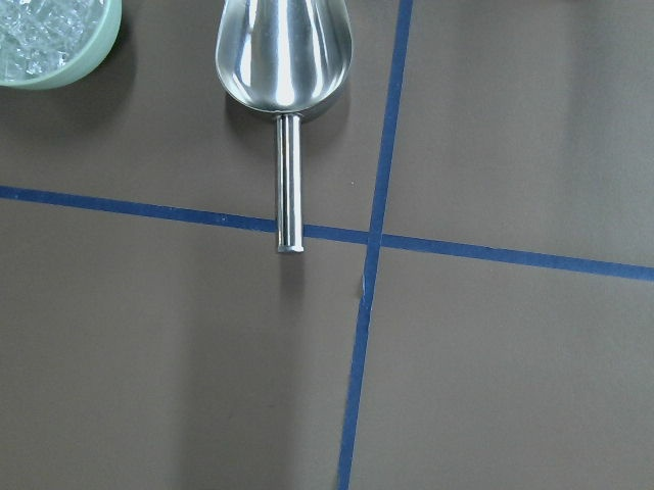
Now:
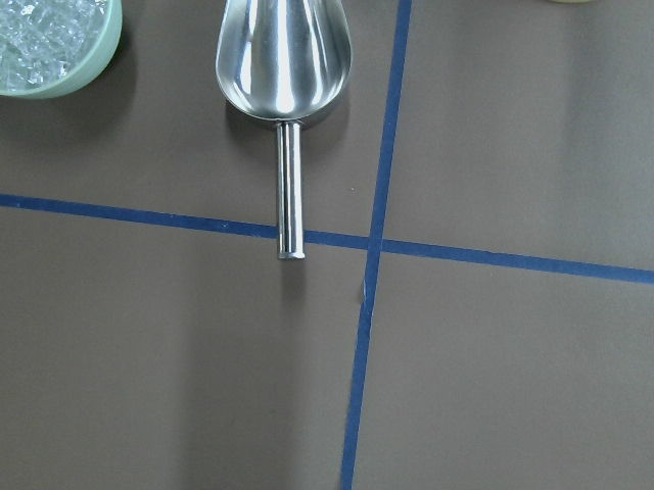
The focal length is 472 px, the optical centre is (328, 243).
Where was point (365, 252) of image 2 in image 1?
[364, 247]
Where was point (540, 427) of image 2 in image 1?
[538, 423]
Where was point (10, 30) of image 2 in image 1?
[9, 20]
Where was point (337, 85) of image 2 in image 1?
[338, 78]
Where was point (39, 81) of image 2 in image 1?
[37, 71]
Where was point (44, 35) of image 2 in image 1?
[43, 25]
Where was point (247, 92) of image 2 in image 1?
[247, 84]
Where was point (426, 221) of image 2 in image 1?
[426, 215]
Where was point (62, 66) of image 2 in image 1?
[61, 57]
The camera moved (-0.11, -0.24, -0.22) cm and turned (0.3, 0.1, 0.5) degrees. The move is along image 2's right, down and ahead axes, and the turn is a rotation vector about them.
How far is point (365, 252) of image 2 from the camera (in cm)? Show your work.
Same point in image 1: (364, 247)
Lens distortion: small
With the camera's turn undone = (364, 247) rotated by (-0.3, -0.1, -0.5) degrees = (363, 249)
Disparity in y = 249 - 252 = -3 px, too small to triangulate
Estimated depth ≈ 36.6 cm
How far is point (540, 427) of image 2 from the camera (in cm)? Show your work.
Same point in image 1: (538, 423)
Lens distortion: small
With the camera's turn undone = (538, 423) rotated by (-0.3, -0.1, -0.5) degrees = (539, 424)
Disparity in y = 424 - 427 = -3 px, too small to triangulate
Estimated depth ≈ 35.7 cm
